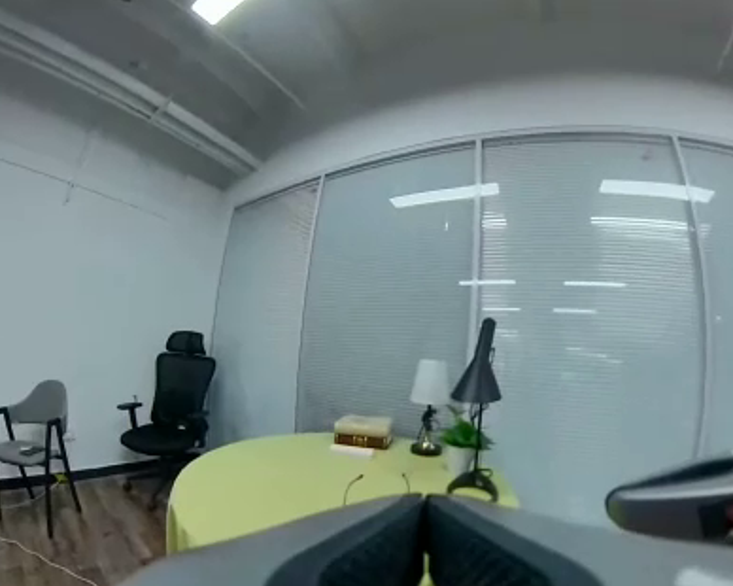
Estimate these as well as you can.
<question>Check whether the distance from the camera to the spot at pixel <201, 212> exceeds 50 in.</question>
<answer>yes</answer>
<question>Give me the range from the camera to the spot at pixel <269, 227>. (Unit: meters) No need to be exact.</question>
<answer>about 2.34 m</answer>
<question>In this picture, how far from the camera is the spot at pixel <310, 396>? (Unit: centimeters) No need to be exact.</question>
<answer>about 170 cm</answer>
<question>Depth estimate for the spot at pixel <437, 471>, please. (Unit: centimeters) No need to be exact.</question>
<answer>about 79 cm</answer>
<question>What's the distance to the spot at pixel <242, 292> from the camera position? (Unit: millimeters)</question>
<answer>about 2330 mm</answer>
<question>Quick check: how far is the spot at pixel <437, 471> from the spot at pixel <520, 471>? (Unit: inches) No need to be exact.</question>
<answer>about 22 in</answer>
